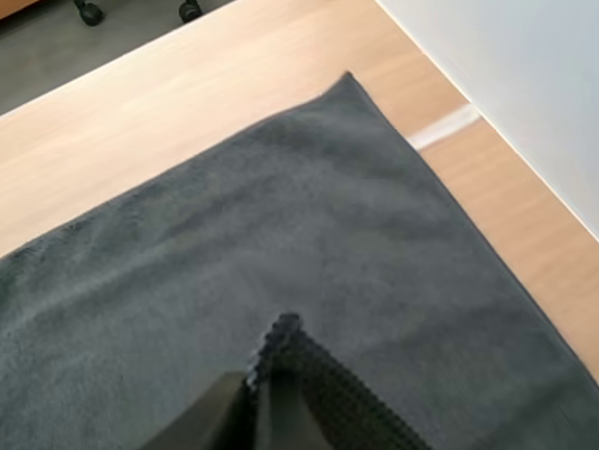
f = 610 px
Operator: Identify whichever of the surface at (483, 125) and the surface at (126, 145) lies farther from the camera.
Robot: surface at (126, 145)
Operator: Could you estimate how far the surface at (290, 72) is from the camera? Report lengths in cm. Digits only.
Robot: 42
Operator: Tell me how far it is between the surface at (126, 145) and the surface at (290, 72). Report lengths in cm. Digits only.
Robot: 12
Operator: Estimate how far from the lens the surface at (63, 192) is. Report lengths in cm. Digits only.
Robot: 42
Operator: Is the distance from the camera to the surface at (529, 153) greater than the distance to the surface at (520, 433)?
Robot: Yes
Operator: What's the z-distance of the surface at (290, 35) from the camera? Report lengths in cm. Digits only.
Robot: 45
